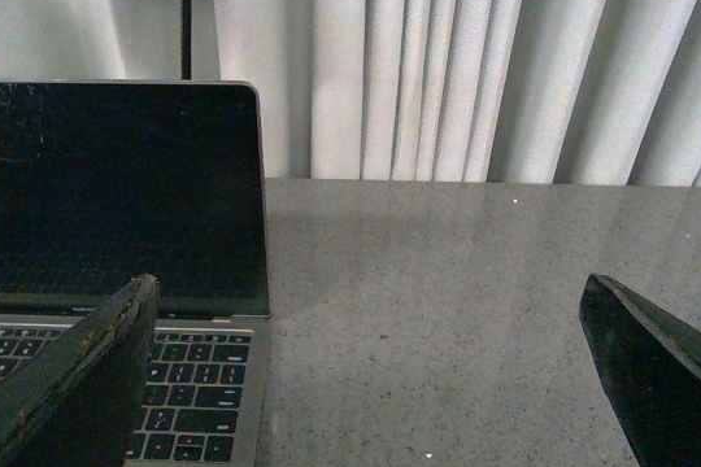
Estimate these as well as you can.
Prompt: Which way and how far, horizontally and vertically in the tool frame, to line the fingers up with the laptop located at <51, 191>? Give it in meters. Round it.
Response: Go 0.20 m left and 0.12 m down.

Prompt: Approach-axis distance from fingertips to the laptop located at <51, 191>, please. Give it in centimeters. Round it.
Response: 23 cm or so.

